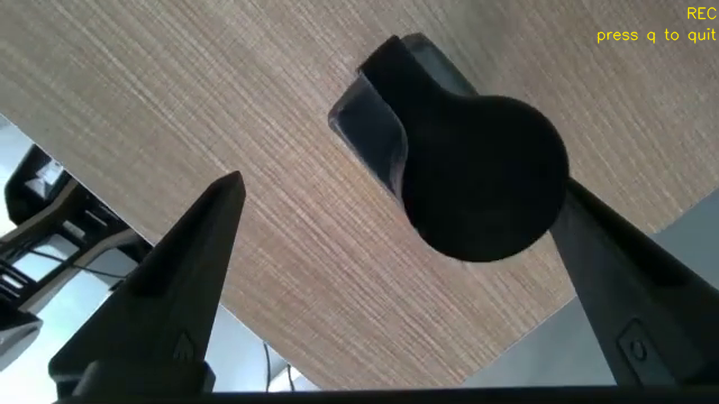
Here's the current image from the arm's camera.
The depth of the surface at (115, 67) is 17.7cm.
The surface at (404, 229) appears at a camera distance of 19.9cm.
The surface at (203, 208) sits 10.3cm from the camera.
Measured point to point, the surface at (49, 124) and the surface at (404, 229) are 19.0cm apart.
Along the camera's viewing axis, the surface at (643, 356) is 7.5cm out.
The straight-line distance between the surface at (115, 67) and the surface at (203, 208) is 12.5cm.
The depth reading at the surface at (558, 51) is 17.5cm.
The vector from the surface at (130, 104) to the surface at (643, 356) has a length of 21.7cm.
